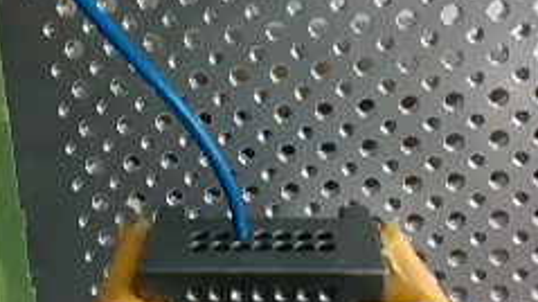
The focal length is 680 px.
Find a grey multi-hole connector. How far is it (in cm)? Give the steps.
Location: (300, 273)
Edges: (142, 266), (383, 263)
Size in pixels = √((383 - 142)² + (266 - 263)²) = 241 px
Real size ≈ 4.0 cm
Depth = focal length × real size / size in pixels = 680 × 4.0 / 241 = 11.3 cm
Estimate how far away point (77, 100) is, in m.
0.340
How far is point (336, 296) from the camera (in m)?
0.111
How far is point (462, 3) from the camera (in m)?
0.307
